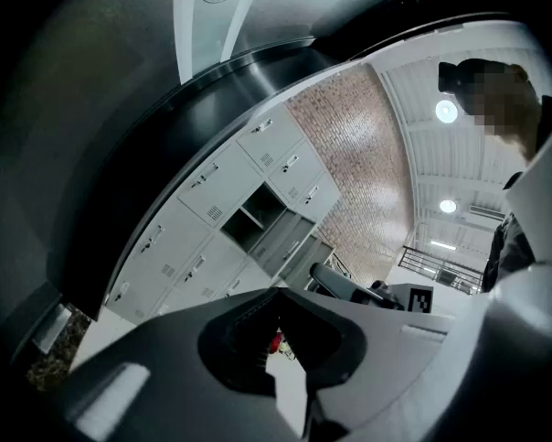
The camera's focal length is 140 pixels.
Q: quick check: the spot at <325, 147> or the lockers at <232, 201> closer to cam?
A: the lockers at <232, 201>
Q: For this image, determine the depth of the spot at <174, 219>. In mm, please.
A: about 657mm
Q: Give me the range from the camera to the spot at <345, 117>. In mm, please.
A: about 1592mm
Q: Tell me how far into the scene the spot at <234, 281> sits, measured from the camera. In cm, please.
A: about 89.4cm
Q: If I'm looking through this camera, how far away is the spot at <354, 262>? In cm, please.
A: about 239.6cm
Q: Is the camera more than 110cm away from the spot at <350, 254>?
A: yes
